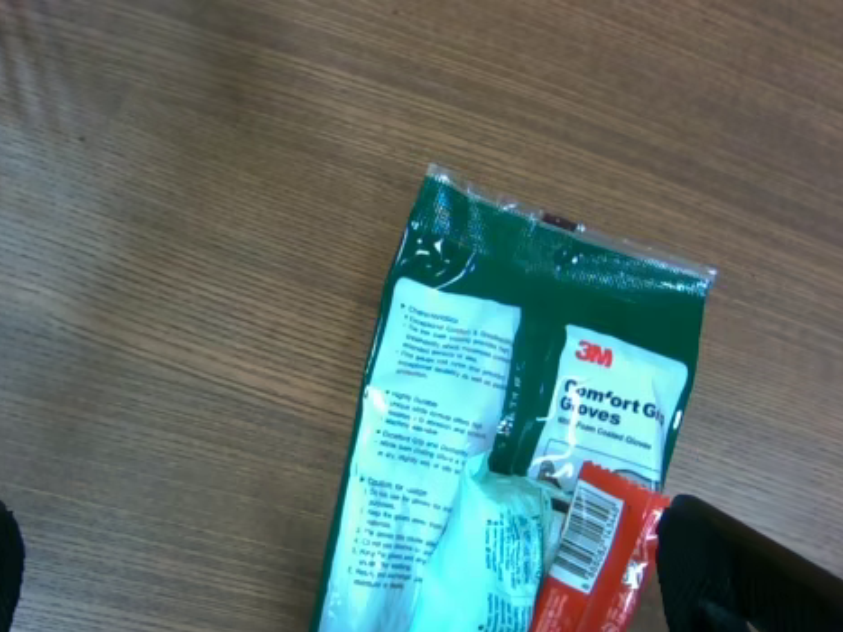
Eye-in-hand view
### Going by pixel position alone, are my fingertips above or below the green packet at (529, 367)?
below

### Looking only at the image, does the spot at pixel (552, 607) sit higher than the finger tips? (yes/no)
no

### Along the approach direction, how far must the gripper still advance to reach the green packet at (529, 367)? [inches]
5.0

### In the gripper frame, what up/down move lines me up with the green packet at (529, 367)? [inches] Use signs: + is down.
1.7

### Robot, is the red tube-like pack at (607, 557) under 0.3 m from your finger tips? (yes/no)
yes

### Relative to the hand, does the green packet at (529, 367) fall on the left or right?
right

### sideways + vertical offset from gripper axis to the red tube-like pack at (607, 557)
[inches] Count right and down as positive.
[3.2, 3.0]

